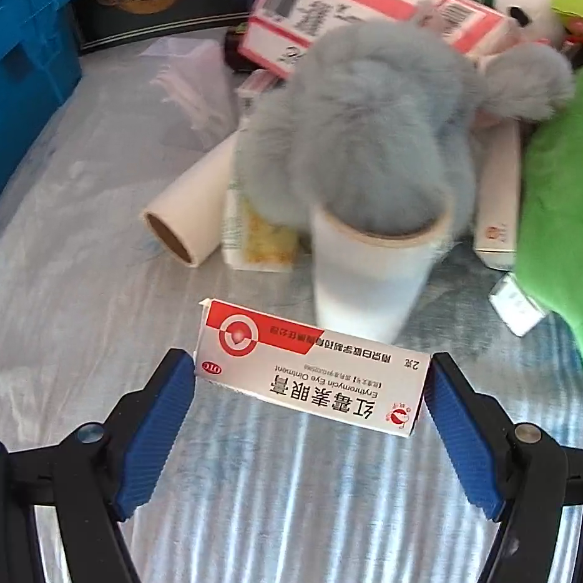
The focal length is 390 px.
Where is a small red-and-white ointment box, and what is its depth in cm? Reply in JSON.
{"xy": [356, 381], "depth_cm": 10.4}
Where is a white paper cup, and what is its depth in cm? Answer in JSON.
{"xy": [367, 279], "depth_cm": 12.7}
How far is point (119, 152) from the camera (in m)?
0.279
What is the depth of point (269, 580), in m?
0.122
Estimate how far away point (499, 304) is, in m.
0.191
